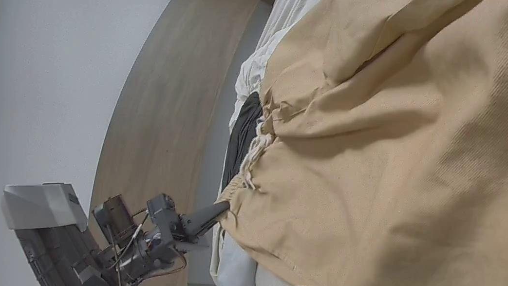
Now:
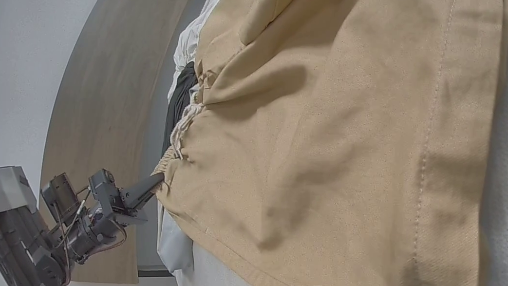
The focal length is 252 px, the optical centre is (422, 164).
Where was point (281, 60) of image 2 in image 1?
[382, 102]
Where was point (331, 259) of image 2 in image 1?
out of view
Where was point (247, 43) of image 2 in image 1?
[339, 80]
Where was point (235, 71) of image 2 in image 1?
[323, 107]
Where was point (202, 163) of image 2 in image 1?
[277, 196]
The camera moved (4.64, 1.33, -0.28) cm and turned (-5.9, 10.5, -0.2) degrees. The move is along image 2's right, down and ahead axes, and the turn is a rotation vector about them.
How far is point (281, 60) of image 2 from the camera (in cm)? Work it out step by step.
In image 1: (382, 102)
Lens distortion: too large to triangulate
Depth by eye ≈ 16.8 cm
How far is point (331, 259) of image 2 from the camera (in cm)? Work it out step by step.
In image 1: out of view, so can't triangulate
Depth by eye ≈ 13.0 cm
